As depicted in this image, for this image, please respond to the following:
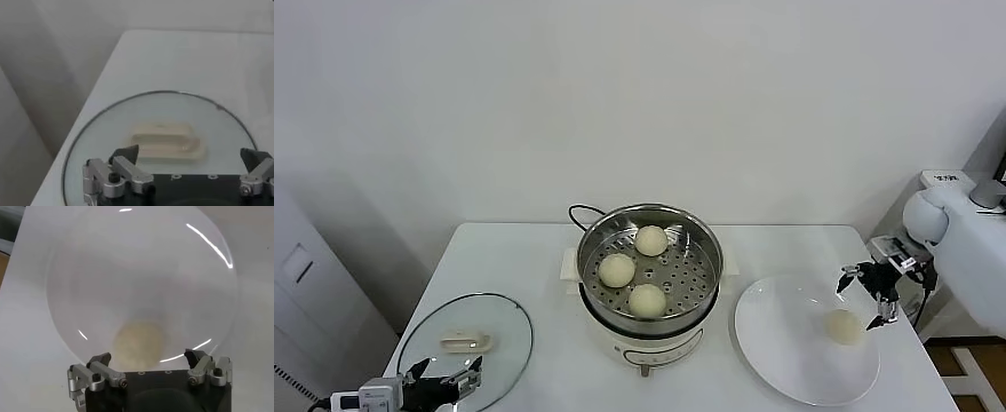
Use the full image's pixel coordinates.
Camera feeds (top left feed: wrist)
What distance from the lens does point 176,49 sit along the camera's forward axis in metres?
0.575

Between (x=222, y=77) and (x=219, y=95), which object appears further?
(x=222, y=77)

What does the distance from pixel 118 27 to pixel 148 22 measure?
84 millimetres

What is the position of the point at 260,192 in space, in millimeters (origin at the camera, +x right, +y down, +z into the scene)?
(74, 53, 144)

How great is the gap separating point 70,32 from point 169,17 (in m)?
0.278

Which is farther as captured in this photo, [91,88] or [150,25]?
[91,88]

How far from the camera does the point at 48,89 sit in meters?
0.880

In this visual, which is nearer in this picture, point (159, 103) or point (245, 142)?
point (245, 142)

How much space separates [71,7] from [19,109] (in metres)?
0.318

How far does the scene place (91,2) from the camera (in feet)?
2.106

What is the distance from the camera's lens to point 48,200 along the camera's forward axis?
1.184 ft

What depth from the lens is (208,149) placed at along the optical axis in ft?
1.222

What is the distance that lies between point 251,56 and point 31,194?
743 mm

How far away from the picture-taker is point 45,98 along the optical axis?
0.912 m

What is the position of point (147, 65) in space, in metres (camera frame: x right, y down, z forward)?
(0.024, -0.081, 0.547)

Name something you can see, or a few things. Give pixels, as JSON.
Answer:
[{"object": "glass lid", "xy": [160, 110]}]

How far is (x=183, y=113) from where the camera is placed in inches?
16.86

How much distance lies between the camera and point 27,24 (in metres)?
0.728
